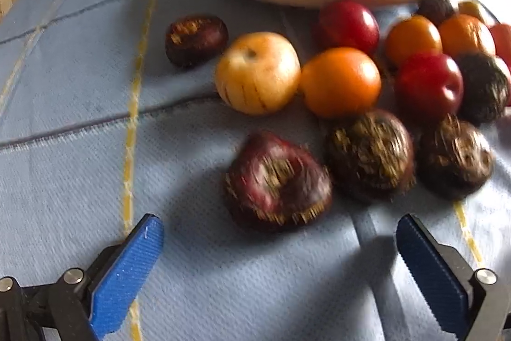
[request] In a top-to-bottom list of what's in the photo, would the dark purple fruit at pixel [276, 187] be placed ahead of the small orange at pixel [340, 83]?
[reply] no
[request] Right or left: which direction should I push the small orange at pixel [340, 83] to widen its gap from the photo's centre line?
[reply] right
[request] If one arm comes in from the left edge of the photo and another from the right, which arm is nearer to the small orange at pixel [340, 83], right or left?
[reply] right
